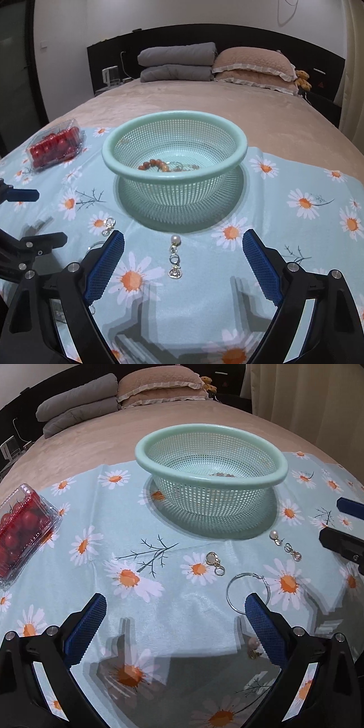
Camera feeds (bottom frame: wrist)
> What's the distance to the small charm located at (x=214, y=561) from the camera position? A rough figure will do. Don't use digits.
Seven inches.
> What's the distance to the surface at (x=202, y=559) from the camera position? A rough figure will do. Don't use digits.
Seven inches.
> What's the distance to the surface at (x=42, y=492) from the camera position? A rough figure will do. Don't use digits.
Eleven inches.
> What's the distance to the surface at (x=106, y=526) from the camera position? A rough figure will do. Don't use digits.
Eight inches.
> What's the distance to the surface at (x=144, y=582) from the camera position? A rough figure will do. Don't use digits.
Seven inches.
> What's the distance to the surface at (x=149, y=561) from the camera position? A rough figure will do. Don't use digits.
Seven inches.
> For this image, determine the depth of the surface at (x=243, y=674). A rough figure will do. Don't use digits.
Five inches.
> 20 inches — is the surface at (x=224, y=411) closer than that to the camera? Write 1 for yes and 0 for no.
0
